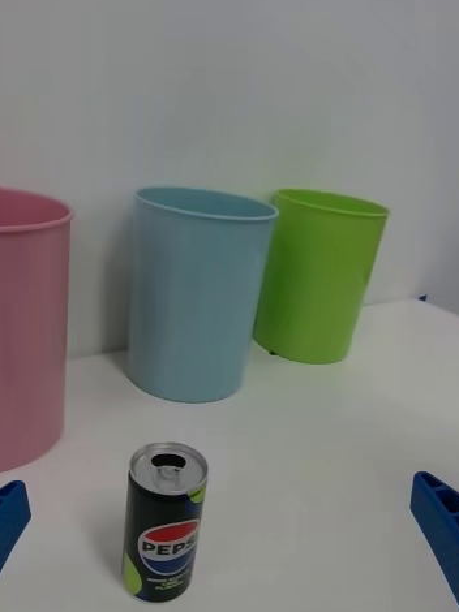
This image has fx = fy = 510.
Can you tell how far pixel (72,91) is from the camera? 55.2 cm
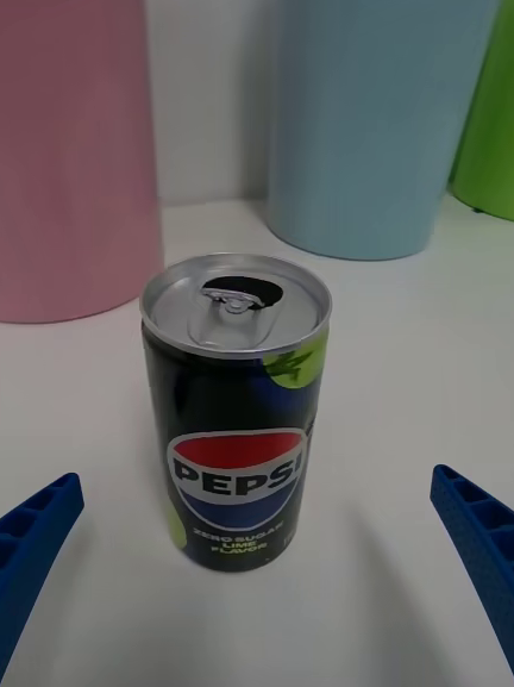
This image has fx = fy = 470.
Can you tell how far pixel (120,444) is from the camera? 21.4 cm
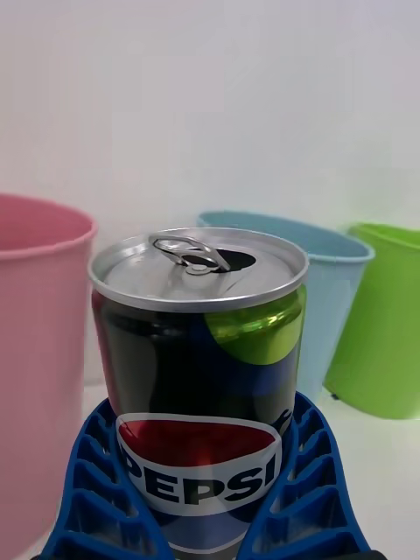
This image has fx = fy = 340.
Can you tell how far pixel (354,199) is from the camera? 46.5 cm
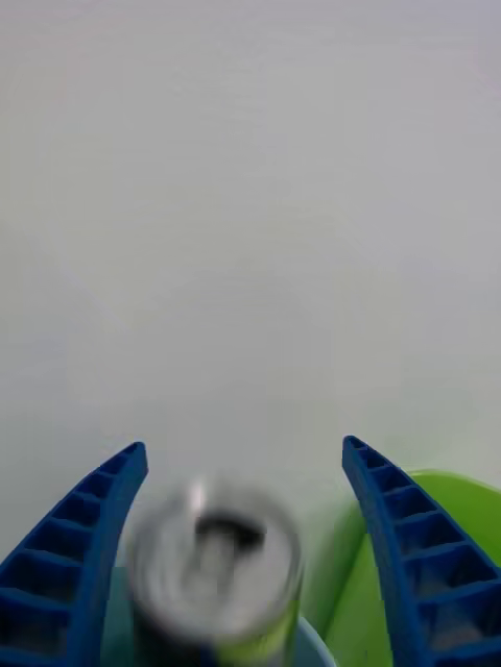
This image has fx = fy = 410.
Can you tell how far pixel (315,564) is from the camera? 29.6 cm
